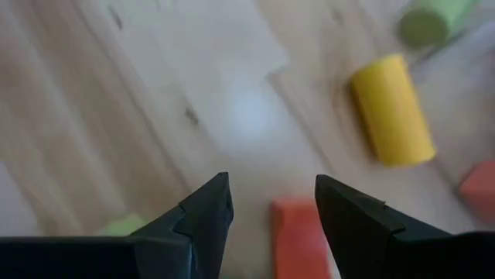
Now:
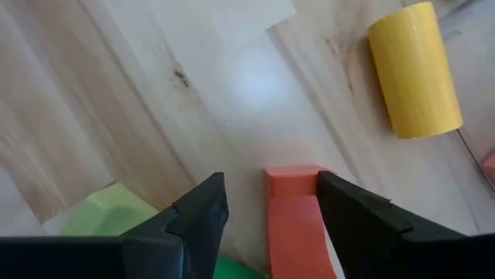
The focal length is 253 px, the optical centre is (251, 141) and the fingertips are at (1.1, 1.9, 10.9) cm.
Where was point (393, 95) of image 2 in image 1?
[375, 130]
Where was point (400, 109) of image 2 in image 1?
[382, 141]
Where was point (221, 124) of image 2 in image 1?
[227, 156]
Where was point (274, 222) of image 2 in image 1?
[280, 251]
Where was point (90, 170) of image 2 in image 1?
[105, 202]
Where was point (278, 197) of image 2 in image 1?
[285, 224]
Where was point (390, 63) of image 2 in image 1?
[371, 103]
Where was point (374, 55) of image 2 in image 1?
[359, 97]
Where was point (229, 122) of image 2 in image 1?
[234, 155]
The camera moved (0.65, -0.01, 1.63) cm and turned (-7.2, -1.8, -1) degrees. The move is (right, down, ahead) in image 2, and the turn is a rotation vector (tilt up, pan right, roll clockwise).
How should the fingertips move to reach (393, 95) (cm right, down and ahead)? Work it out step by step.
Same point in image 1: (375, 130)
Lens distortion: small
Without the rotation = (375, 130) rotated by (7.2, 1.8, 1) degrees = (387, 100)
Shift in x = 387 - 393 = -6 px, too small to triangulate
Depth by eye: about 12.4 cm
Right of the camera = (x - centre x) * depth / focal length = (393 - 251) * 12.4 / 253 = 7.0 cm
Down from the camera = (y - centre y) * depth / focal length = (95 - 141) * 12.4 / 253 = -2.3 cm
Offset = (right, down, depth) - fingertips = (7.0, -2.3, 12.4) - (1.1, 1.9, 10.9) = (5.9, -4.2, 1.5) cm
Between the fingers? no
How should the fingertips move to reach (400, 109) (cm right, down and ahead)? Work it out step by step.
Same point in image 1: (382, 141)
Lens distortion: small
Without the rotation = (382, 141) rotated by (7.2, 1.8, 1) degrees = (394, 111)
Shift in x = 394 - 400 = -6 px, too small to triangulate
Depth by eye: about 12.3 cm
Right of the camera = (x - centre x) * depth / focal length = (400 - 251) * 12.3 / 253 = 7.2 cm
Down from the camera = (y - centre y) * depth / focal length = (109 - 141) * 12.3 / 253 = -1.6 cm
Offset = (right, down, depth) - fingertips = (7.2, -1.6, 12.3) - (1.1, 1.9, 10.9) = (6.1, -3.5, 1.4) cm
Between the fingers? no
